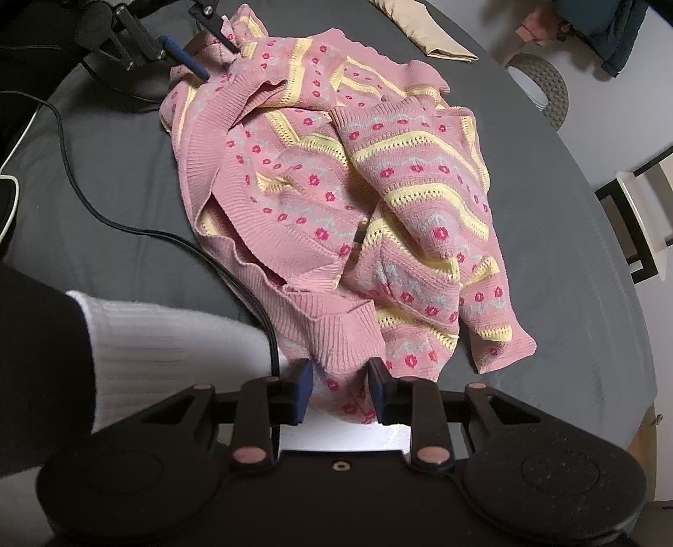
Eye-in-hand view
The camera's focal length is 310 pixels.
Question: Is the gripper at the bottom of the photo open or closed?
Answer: The gripper is open, with a gap between its two jaws.

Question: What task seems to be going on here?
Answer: A piece of clothing is being handled on a grey surface, possibly to straighten or fold it.

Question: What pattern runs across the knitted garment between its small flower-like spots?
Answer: Yellow stripes

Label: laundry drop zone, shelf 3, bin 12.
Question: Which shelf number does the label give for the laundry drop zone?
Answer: The label gives shelf 3.

Question: What's the camera's distance to pixel <579, 404>? Roughly is fine. Say it as you would aloud.
Answer: Twenty-seven centimetres

